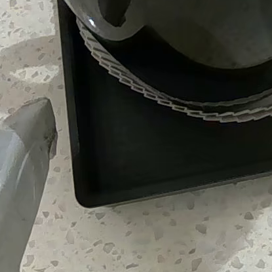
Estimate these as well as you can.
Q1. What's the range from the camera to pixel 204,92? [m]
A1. About 0.124 m from the camera.

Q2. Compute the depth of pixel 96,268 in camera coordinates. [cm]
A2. I'd estimate 15.0 cm.

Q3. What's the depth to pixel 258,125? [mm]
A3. Somewhere near 151 mm.

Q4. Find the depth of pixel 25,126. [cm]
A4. 12.3 cm, roughly.

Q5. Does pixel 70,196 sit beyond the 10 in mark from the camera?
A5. No

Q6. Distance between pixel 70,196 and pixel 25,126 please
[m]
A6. About 0.046 m apart.

